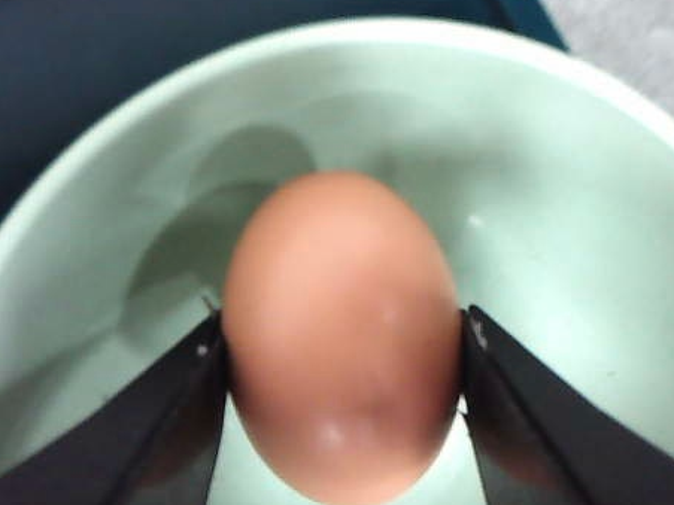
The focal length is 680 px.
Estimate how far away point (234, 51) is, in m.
0.102
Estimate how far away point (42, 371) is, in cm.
11.2
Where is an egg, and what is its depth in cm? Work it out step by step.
Location: (343, 318)
Opposite edges: (225, 339), (460, 339)
Size in the image = 460 - 225 = 235 px
True size ≈ 3.9 cm
Distance from the camera = focal length × true size / size in the image = 680 × 3.9 / 235 = 11.3 cm
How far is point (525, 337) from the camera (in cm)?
15.4
